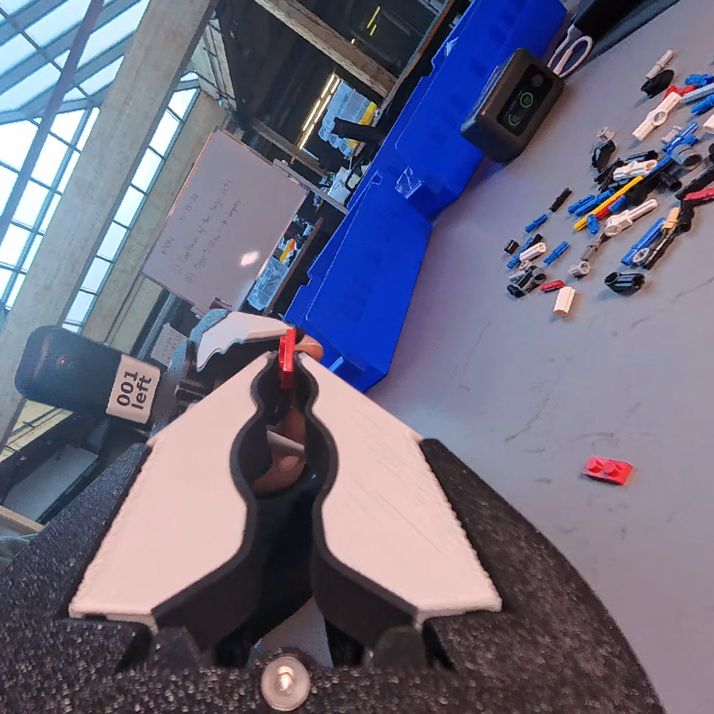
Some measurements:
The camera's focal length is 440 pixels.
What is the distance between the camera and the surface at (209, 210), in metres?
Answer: 2.460 m
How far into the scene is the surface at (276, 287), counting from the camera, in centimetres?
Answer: 317.1 cm
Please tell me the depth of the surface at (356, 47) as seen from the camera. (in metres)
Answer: 5.363 m
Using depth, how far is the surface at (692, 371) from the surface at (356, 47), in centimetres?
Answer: 621.4 cm
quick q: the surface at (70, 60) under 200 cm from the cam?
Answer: no
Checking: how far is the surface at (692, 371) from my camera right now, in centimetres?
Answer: 18.3 cm
